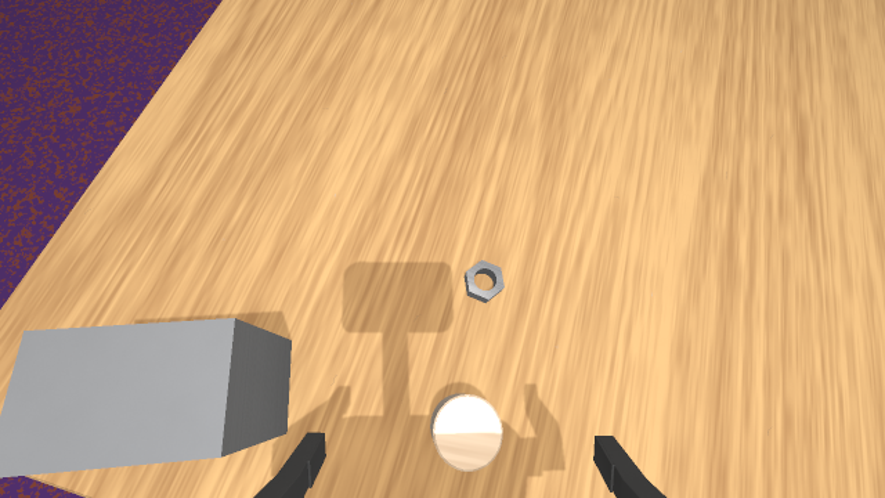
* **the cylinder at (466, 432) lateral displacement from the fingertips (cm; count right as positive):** 0.6
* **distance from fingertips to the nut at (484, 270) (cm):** 14.5
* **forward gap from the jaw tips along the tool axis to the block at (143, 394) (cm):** 0.9
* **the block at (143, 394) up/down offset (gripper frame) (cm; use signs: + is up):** 1.6
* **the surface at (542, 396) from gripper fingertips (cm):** 12.7
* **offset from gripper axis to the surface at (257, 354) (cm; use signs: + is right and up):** (-10.7, 1.7)
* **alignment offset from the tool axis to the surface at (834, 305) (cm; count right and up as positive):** (29.8, 1.4)
